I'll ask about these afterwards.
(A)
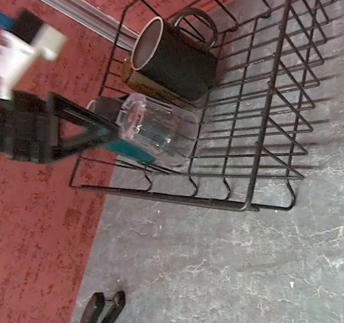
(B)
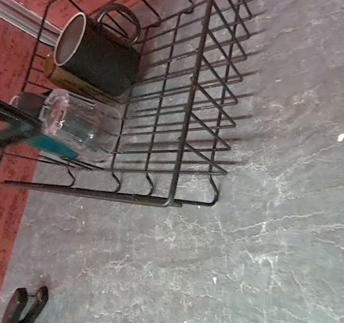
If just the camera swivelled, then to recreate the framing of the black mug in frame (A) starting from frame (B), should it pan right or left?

Left

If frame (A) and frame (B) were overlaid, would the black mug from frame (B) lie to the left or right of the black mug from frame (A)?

Left

